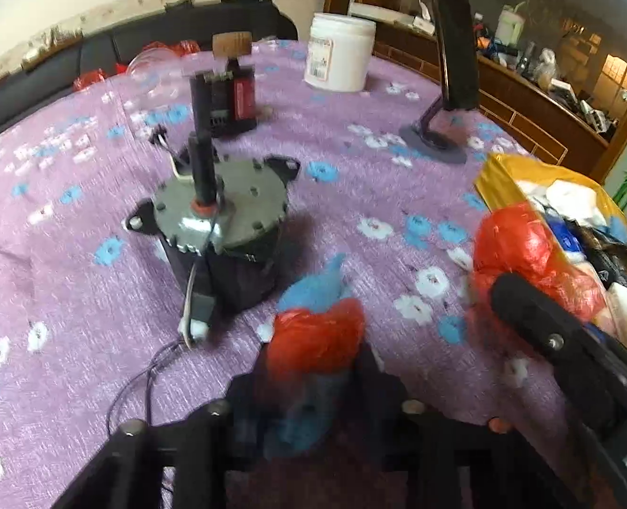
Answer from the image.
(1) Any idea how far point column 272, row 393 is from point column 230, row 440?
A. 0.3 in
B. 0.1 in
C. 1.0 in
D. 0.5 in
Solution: C.
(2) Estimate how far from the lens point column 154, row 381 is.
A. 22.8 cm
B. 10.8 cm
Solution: B.
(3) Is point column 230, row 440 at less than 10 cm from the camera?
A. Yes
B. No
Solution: A.
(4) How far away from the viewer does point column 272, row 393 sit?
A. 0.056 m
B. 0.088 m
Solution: B.
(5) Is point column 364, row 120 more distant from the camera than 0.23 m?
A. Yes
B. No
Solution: A.
